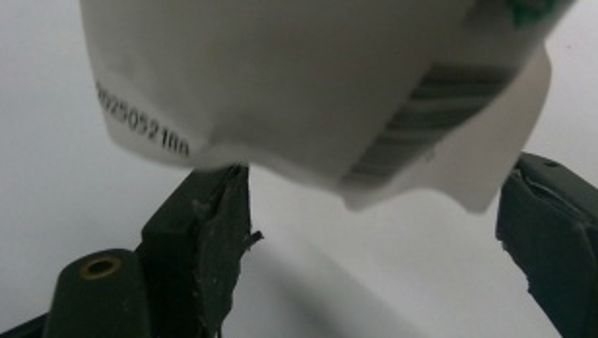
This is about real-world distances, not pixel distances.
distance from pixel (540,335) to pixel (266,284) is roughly 9.2 centimetres
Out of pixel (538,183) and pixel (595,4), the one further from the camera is pixel (595,4).
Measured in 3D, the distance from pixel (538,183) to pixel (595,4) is 34.1 centimetres.
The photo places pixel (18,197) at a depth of 14.5 centimetres.
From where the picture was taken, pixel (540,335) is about 13.4 centimetres away.
